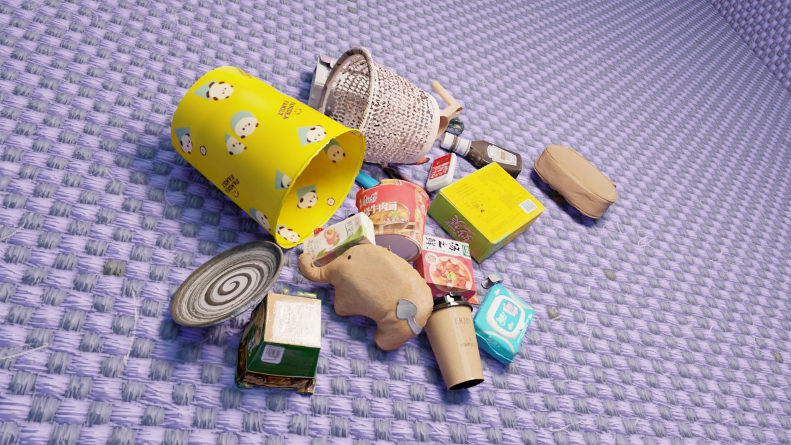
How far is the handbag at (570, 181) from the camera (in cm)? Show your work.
Endpoints: (543, 150), (608, 207)
Actual size ≈ 20.8 cm
Apparent size = √((608 − 543)² + (207 − 150)²) = 86 px
Focal length ≈ 570 px
Depth = focal length × actual size / apparent size = 570 × 20.8 / 86 = 137.9 cm
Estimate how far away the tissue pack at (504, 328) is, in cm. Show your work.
Endpoints: (517, 296), (485, 351)
Actual size ≈ 11.3 cm
Apparent size = √((517 − 485)² + (351 − 296)²) = 64 px
Depth = focal length × actual size / apparent size = 570 × 11.3 / 64 = 100.6 cm
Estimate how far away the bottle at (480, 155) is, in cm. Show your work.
Endpoints: (440, 144), (521, 165)
Actual size ≈ 19.8 cm
Apparent size = √((521 − 440)² + (165 − 144)²) = 84 px
Depth = focal length × actual size / apparent size = 570 × 19.8 / 84 = 134.4 cm
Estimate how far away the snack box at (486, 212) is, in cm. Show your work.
Endpoints: (455, 181), (514, 238)
Actual size ≈ 17.2 cm
Apparent size = √((514 − 455)² + (238 − 181)²) = 82 px
Depth = focal length × actual size / apparent size = 570 × 17.2 / 82 = 119.6 cm
